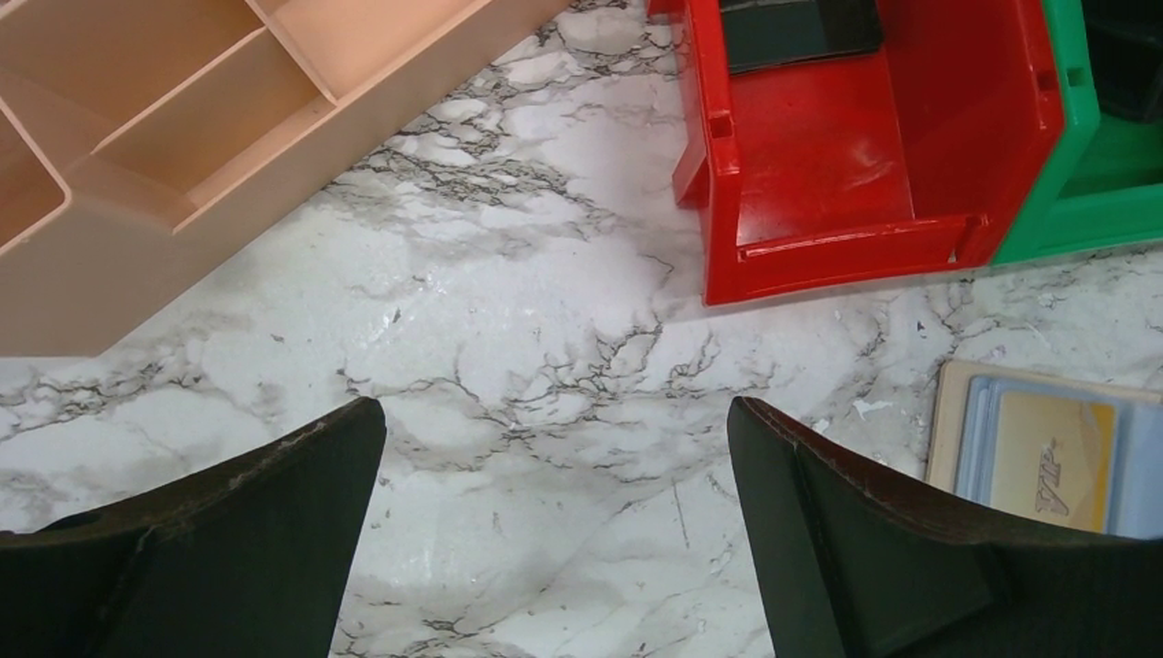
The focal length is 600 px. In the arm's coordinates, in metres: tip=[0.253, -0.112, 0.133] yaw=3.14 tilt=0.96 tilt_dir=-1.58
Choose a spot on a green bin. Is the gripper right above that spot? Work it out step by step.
Green bin: pixel (1092, 209)
Spot straight below the gripper: (565, 400)
Gap right in the picture ≈ 0.211 m
Gap up in the picture ≈ 0.076 m
Picture right, in the arm's axes = (cos(yaw), sin(yaw)) = (cos(3.14), sin(3.14)) = (-1.000, 0.002)
Picture up, in the arm's axes = (-sin(yaw), cos(yaw)) = (-0.002, -1.000)
Move = gap right * picture right + gap up * picture up = 0.211 * (-1.000, 0.002) + 0.076 * (-0.002, -1.000) = (-0.211, -0.076) m
Target = tip + move = (0.253, -0.112) + (-0.211, -0.076) = (0.042, -0.188) m
Length of the move = sqrt((-0.211)^2 + (-0.076)^2) = 0.224 m
Lined up (within 0.02 m)? 0.224 >= 0.02, so no
